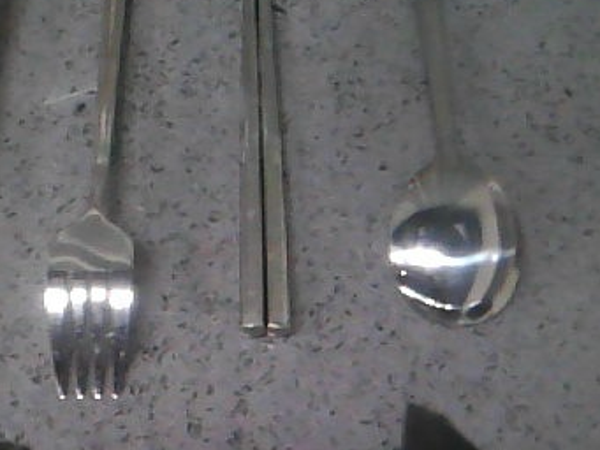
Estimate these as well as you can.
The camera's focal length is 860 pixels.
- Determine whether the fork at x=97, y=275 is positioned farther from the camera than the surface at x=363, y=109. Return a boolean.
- false
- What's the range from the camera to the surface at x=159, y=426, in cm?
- 22 centimetres
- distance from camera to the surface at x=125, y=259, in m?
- 0.24 metres
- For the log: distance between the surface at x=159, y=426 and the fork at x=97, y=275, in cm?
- 5 centimetres
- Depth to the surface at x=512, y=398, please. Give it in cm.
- 23 centimetres
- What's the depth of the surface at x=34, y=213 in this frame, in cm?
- 26 centimetres
